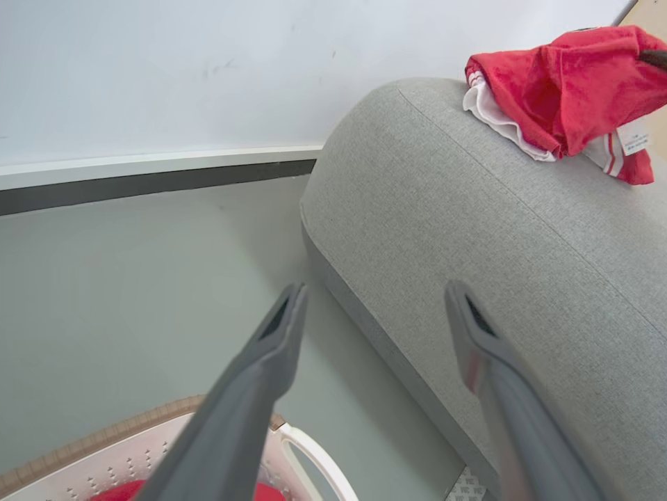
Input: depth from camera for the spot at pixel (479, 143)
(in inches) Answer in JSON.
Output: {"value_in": 12.9}
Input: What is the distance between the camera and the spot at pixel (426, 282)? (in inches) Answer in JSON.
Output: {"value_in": 13.7}
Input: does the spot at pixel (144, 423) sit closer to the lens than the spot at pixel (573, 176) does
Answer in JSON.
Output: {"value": true}
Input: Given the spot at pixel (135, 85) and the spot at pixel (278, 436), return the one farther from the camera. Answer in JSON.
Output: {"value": "spot at pixel (135, 85)"}
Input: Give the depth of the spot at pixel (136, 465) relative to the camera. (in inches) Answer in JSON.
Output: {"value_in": 10.0}
